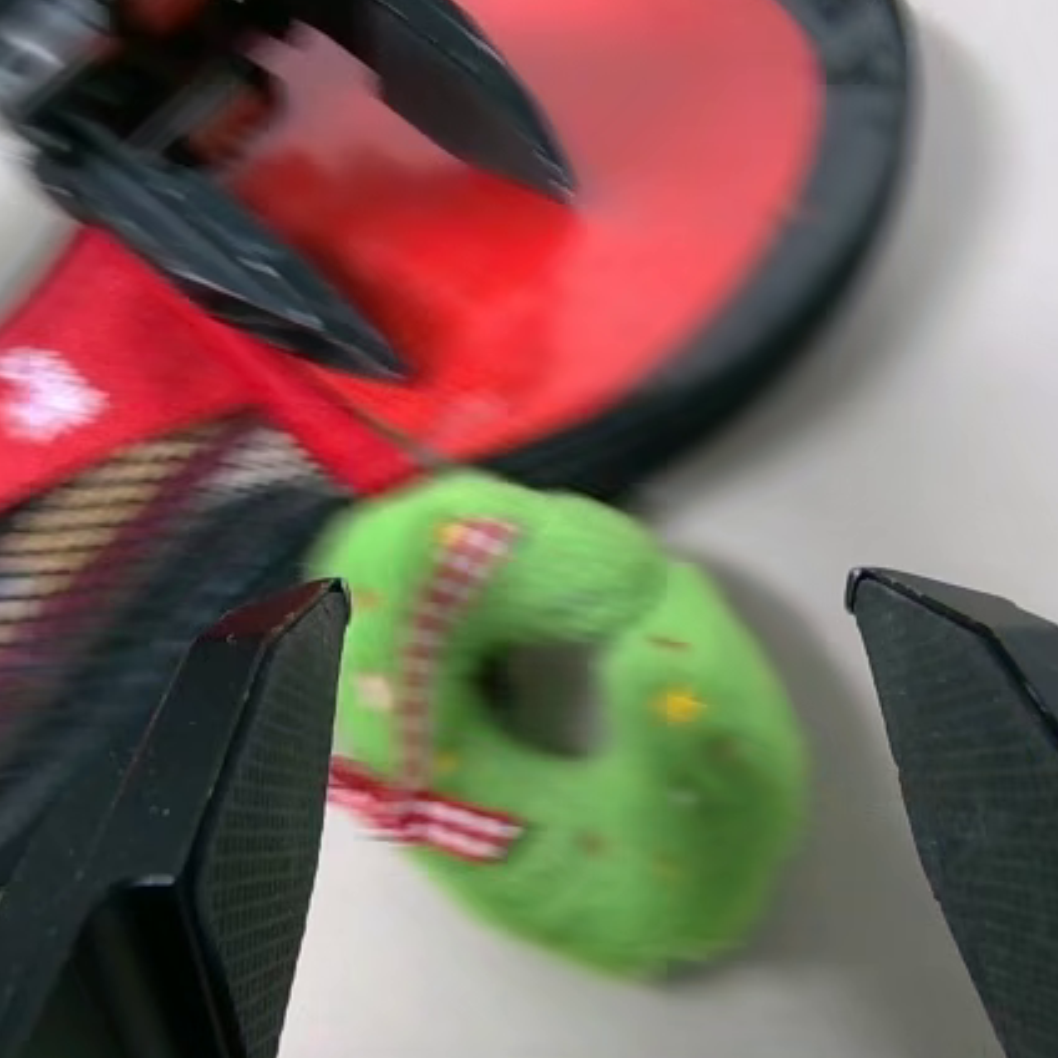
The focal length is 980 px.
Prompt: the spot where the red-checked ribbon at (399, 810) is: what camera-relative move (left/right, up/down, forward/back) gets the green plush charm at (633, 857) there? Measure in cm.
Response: Left by 3.3cm, then up by 0.3cm, then forward by 1.1cm

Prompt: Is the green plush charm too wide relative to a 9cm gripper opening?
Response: No

